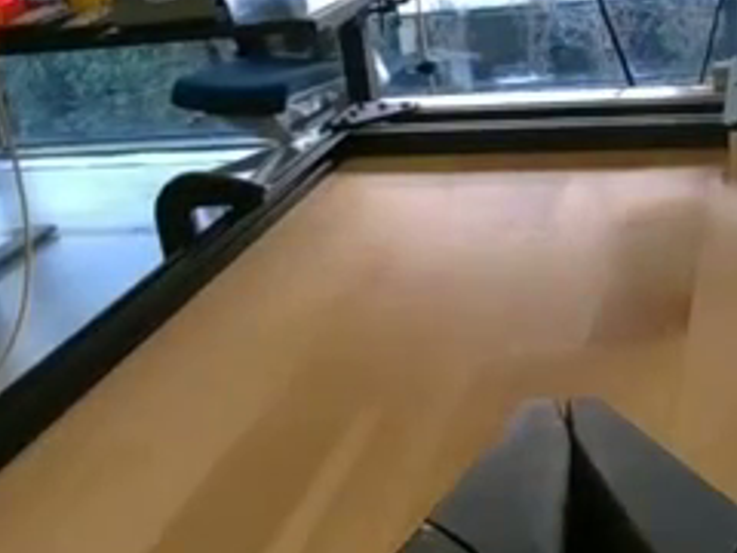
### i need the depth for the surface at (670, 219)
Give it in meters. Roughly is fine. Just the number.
0.60

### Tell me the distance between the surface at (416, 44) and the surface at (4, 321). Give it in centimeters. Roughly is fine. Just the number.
161

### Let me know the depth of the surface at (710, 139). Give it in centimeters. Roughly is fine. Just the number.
71

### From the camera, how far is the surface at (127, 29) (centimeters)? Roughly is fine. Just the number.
215

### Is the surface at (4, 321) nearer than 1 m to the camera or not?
Nope

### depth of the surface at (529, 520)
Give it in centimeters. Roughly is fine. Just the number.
7

